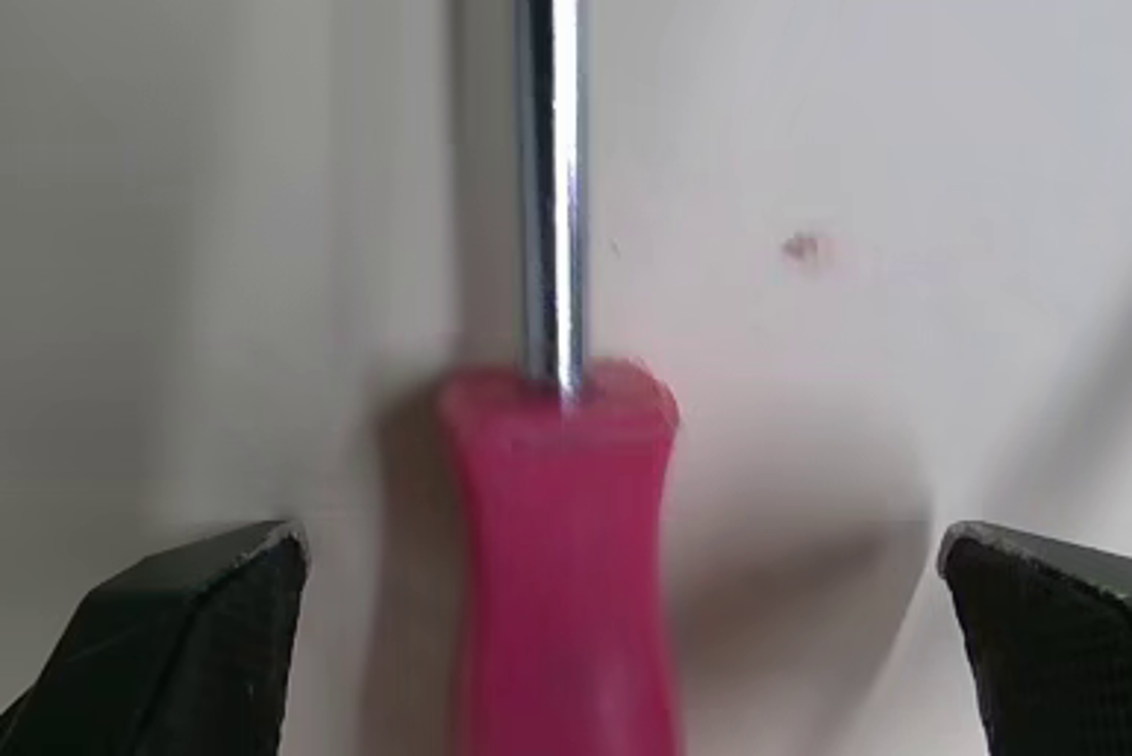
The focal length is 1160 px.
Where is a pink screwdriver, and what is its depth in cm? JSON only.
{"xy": [560, 442], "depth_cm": 8.9}
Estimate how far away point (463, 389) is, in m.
0.093
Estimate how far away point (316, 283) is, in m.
0.090
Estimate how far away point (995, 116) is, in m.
0.092
